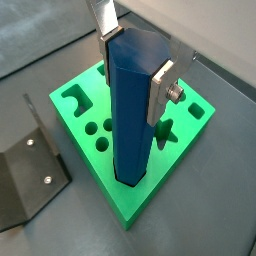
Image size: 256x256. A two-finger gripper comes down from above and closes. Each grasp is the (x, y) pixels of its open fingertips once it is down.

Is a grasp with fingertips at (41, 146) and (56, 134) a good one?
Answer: Yes

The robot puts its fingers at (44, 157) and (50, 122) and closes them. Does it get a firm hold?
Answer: No

